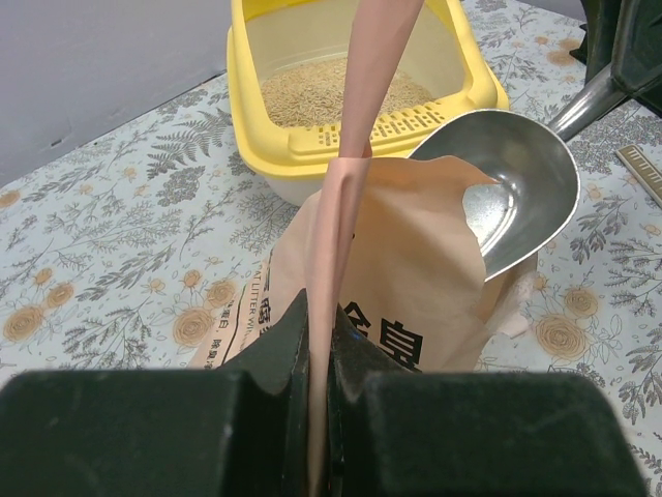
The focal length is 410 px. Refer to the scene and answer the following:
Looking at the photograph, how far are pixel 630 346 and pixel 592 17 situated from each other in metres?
0.253

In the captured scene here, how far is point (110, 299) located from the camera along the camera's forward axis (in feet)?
1.356

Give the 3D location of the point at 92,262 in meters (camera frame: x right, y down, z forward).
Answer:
(-0.254, 0.011, 0.445)

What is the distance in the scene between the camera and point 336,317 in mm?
113

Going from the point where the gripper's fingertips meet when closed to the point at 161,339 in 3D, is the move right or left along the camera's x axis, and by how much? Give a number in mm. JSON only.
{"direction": "left", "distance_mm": 150}

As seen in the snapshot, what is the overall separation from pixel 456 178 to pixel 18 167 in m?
0.643

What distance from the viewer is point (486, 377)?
3.3 cm

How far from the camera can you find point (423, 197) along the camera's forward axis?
13.1cm

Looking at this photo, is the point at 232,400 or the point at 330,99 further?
the point at 330,99

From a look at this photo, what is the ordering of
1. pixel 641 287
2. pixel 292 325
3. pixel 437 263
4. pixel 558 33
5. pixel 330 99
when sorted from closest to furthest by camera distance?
pixel 292 325
pixel 437 263
pixel 641 287
pixel 330 99
pixel 558 33

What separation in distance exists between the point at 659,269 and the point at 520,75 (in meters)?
0.329

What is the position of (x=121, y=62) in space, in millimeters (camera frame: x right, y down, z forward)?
(-290, -273, 579)

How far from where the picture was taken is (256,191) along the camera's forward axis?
0.482 meters

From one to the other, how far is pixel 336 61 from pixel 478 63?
27.9cm

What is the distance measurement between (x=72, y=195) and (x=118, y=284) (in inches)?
6.95

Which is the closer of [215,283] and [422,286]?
[422,286]

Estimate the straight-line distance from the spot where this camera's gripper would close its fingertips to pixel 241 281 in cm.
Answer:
27.2

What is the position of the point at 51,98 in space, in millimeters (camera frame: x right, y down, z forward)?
(-372, -210, 549)

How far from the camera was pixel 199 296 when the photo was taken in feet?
1.324

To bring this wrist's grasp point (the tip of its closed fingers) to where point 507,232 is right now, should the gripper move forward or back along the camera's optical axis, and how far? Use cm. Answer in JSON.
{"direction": "forward", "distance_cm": 6.6}

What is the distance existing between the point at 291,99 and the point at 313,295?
485 millimetres

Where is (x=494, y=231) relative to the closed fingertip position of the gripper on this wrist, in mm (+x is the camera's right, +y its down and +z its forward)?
(95, -29, 70)

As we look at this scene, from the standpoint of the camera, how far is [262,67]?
607mm

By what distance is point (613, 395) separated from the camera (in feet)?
0.107

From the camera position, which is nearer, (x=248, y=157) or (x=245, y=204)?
(x=248, y=157)

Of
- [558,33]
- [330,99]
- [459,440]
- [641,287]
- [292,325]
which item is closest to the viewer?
[459,440]

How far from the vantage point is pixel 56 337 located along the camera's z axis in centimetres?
39.4
